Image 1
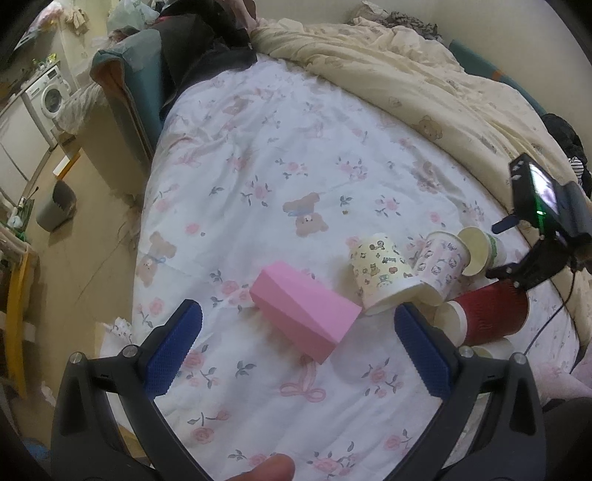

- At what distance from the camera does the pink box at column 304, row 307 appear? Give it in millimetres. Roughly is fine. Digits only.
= 183
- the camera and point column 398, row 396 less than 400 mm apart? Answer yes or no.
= yes
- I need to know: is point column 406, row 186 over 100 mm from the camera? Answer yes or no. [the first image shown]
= yes
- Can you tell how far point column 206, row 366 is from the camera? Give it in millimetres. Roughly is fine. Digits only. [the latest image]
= 185
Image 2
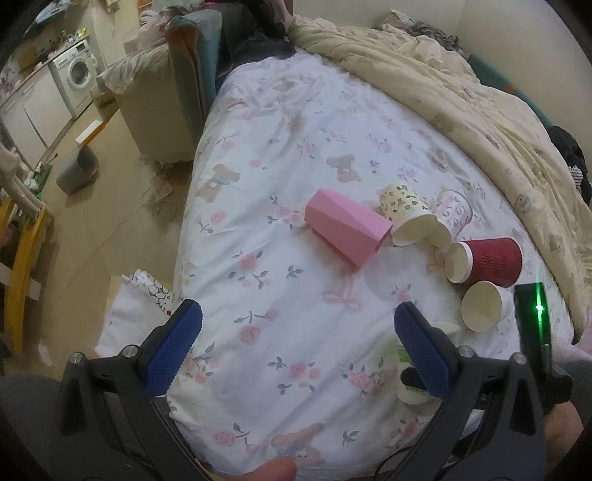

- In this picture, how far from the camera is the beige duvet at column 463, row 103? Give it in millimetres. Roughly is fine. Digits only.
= 443
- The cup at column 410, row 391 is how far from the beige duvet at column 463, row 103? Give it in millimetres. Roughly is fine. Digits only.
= 715
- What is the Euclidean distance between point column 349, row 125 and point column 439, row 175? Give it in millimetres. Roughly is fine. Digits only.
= 210
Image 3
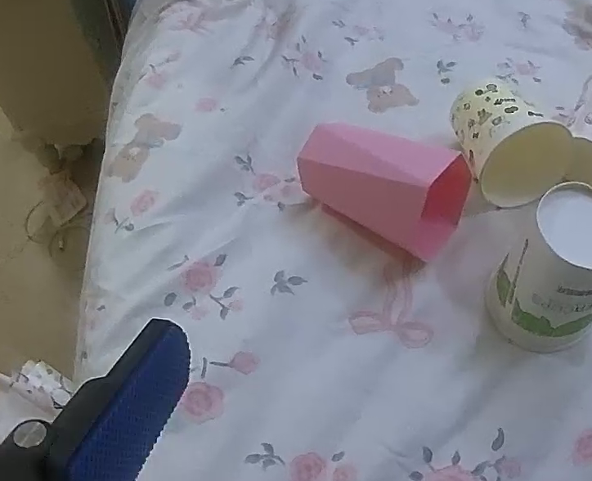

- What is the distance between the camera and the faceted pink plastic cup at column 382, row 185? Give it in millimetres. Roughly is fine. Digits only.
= 272
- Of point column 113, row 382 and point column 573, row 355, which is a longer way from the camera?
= point column 573, row 355
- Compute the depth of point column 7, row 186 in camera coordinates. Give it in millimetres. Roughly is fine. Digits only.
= 1070
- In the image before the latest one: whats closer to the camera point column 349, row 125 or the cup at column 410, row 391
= cup at column 410, row 391
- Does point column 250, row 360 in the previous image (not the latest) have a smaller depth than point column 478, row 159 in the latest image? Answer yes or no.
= yes
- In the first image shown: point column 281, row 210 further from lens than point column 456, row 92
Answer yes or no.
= no
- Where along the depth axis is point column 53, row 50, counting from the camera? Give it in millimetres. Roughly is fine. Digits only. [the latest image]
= 758
